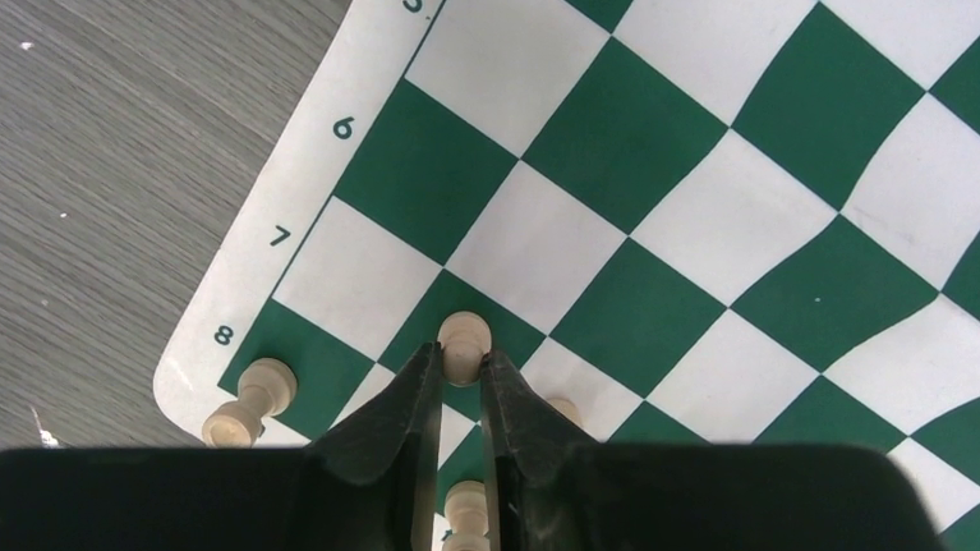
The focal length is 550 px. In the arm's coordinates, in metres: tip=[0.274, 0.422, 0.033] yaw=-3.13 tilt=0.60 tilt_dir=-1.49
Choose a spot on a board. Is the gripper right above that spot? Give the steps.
Board: at (677, 169)
Where the gripper would land: (458, 357)
Error right in the picture ≈ 0.058 m
Error up in the picture ≈ 0.049 m
Picture right, in the arm's axes = (cos(yaw), sin(yaw)) = (cos(-3.13), sin(-3.13)) = (-1.000, -0.012)
Picture up, in the arm's axes = (-sin(yaw), cos(yaw)) = (0.012, -1.000)
Move = error right × picture right + error up × picture up = 0.058 × (-1.000, -0.012) + 0.049 × (0.012, -1.000) = (-0.057, -0.050) m
New position = tip + move = (0.274, 0.422) + (-0.057, -0.050) = (0.217, 0.372) m
Length of the move = √((-0.057)² + (-0.050)²) = 0.076 m
Lined up (within 0.02 m)? 0.076 ≥ 0.02, so no
